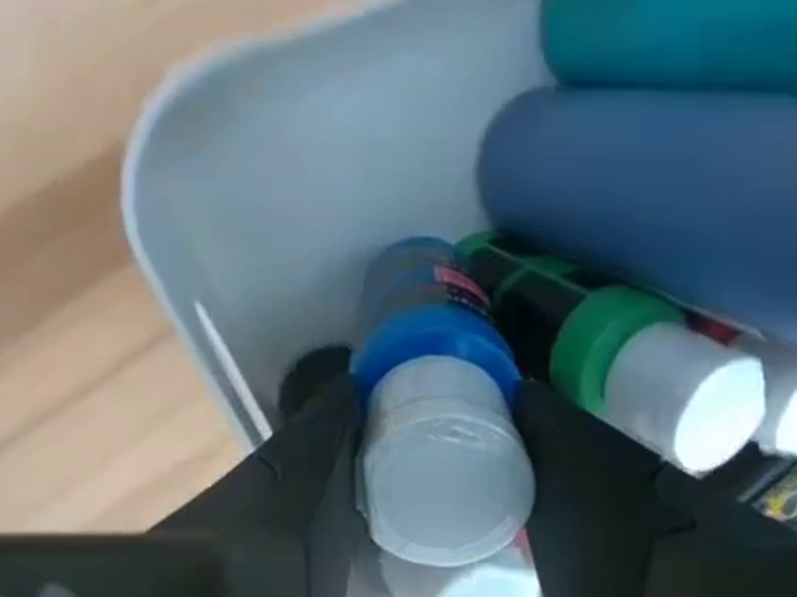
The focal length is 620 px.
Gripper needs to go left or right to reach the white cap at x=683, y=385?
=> I'm going with right.
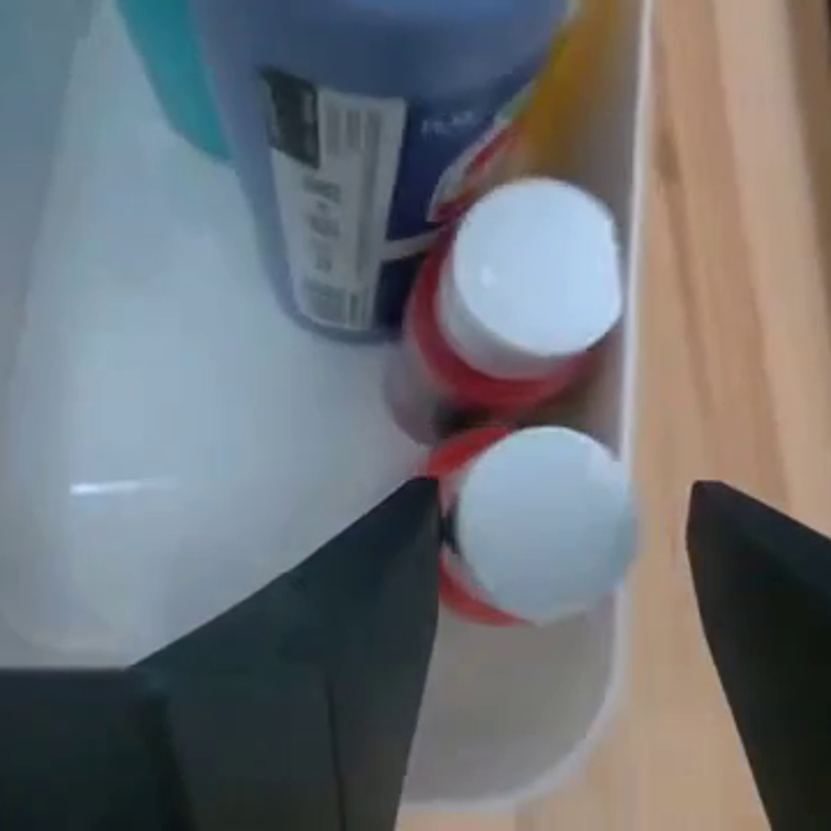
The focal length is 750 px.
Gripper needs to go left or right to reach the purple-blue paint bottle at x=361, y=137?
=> I'm going with left.
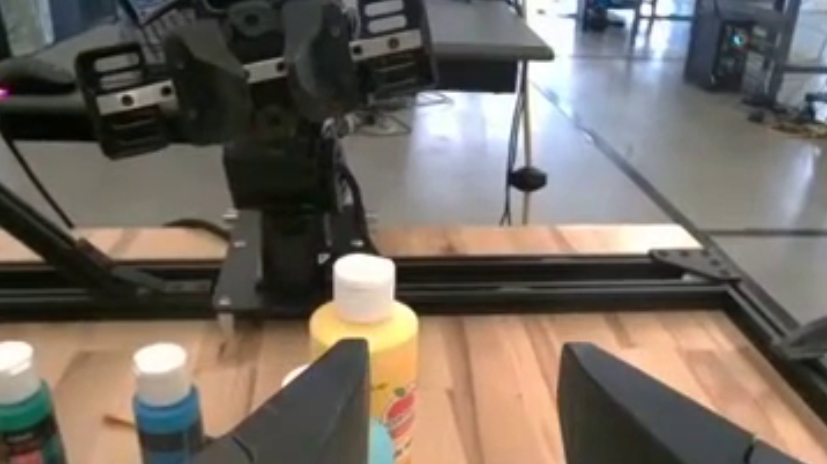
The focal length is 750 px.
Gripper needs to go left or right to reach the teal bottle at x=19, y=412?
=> I'm going with left.
